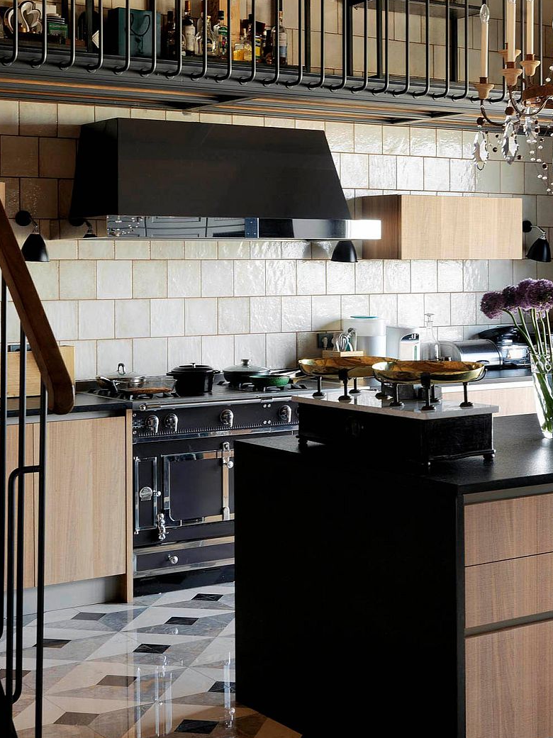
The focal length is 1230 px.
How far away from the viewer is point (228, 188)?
6529mm

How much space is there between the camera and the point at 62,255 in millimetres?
6532

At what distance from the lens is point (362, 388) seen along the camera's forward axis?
699 centimetres

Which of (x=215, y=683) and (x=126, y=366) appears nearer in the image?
(x=215, y=683)

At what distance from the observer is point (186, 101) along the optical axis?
20.6 feet

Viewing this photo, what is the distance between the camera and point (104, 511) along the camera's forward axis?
19.4 ft

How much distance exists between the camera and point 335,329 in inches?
296

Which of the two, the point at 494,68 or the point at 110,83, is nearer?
the point at 110,83

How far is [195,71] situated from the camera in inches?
225

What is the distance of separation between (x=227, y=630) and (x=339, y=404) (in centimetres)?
183

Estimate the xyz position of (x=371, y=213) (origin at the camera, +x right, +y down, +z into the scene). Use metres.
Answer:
(0.59, -0.97, 7.54)

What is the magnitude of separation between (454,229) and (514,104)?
323 centimetres

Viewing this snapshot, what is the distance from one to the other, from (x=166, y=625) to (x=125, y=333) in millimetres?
1805

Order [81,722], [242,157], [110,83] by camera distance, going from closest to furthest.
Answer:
[81,722], [110,83], [242,157]

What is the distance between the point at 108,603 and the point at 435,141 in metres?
3.76

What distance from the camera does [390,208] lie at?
291 inches

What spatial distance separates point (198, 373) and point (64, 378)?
3403 mm

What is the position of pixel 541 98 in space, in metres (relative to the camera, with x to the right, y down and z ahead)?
(0.92, -0.94, 4.20)

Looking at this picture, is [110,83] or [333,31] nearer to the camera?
[110,83]

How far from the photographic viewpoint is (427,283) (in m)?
7.97

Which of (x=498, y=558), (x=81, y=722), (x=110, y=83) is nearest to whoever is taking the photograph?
(x=498, y=558)

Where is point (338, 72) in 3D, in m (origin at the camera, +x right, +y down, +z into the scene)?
(0.36, -1.72, 7.02)

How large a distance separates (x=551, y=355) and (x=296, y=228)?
2503mm
